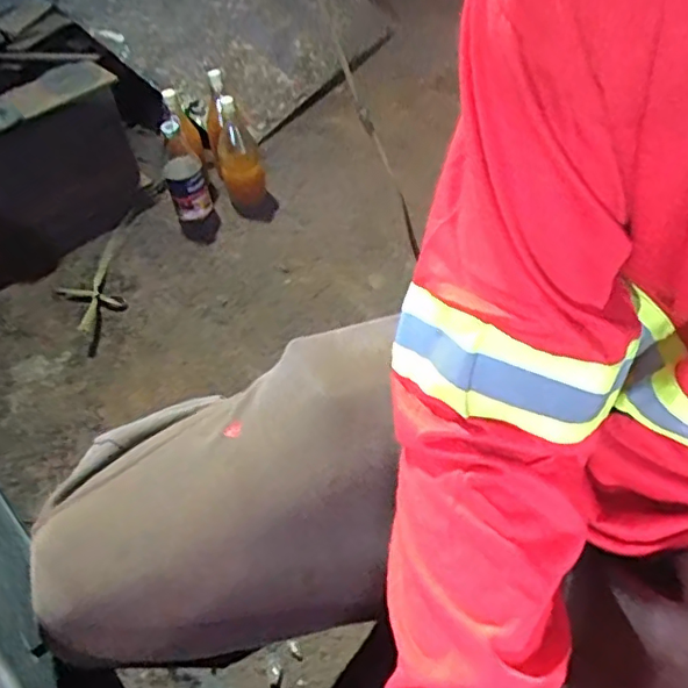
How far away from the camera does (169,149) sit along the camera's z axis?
3.357 ft

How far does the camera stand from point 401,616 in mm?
321

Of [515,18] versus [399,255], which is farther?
[399,255]

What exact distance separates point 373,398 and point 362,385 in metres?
0.012

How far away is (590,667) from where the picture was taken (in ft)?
1.136

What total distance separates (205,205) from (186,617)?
823 millimetres

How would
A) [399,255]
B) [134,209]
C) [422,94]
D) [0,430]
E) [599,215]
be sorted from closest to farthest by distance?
[599,215] < [0,430] < [399,255] < [134,209] < [422,94]

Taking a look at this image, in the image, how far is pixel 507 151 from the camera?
269 mm

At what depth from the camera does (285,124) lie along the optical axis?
127.9 centimetres

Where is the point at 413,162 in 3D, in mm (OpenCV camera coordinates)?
(131, -344, 1233)

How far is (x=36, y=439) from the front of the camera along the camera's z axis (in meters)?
0.841

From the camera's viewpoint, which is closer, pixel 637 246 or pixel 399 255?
pixel 637 246

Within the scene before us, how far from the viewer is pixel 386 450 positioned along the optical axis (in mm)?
416

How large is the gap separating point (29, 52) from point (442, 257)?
981 millimetres

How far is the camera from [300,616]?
0.416m

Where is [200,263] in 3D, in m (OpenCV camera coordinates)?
(-0.230, -0.129, 1.045)

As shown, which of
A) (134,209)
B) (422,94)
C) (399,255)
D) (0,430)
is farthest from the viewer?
(422,94)

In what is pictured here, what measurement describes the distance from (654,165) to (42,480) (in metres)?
0.783

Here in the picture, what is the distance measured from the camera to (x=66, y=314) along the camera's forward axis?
99.3 cm

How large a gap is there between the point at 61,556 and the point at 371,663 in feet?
1.179

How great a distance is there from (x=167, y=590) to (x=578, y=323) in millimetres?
272

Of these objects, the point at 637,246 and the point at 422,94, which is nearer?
the point at 637,246

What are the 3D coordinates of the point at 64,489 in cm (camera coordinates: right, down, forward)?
(-18.6, 9.7, 43.4)
